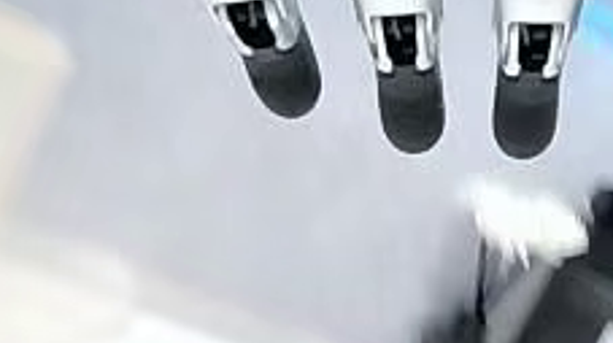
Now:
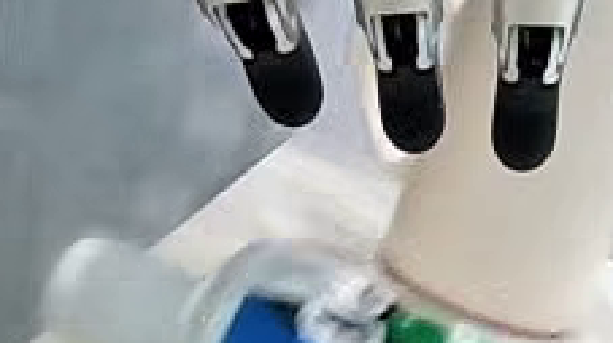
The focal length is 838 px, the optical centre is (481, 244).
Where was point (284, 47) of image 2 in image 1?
on the gripper
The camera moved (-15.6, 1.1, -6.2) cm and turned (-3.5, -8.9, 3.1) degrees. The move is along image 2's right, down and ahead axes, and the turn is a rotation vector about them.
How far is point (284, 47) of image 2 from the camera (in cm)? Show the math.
Match in image 1: it moves with the camera, so can't triangulate
Depth ≈ 15.2 cm
